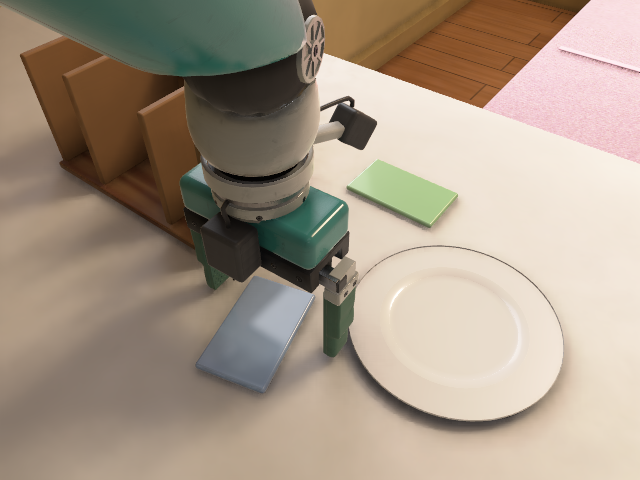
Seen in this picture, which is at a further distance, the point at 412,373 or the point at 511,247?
the point at 511,247

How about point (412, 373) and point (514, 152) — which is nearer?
point (412, 373)

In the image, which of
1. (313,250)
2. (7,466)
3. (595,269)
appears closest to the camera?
(313,250)

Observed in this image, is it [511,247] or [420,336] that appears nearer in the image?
[420,336]

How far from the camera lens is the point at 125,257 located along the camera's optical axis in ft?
1.659

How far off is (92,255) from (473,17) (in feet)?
8.269

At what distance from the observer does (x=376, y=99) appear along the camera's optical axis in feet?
2.284

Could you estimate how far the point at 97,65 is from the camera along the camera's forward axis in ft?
1.636

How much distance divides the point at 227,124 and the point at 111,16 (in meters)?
0.141

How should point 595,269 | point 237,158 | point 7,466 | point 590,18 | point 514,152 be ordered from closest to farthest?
1. point 237,158
2. point 7,466
3. point 595,269
4. point 514,152
5. point 590,18

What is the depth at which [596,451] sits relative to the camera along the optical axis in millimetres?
377

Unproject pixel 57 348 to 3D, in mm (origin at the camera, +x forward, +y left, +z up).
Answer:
(437, 208, -86)

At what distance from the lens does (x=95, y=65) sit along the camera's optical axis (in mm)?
497

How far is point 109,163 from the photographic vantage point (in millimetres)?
558

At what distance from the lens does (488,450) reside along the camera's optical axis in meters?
0.378

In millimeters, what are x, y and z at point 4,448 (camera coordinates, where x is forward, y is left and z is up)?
(380, 218, -144)

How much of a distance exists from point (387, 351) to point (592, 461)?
0.156 m

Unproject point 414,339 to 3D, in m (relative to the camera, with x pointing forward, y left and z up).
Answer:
(0.436, -0.075, -0.079)

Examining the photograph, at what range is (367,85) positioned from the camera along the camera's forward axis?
0.720 m

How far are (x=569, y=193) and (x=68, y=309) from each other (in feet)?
1.614

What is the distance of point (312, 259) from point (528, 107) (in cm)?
82.0

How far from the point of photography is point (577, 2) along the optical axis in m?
2.599

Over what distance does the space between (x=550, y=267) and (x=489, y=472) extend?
0.675 ft
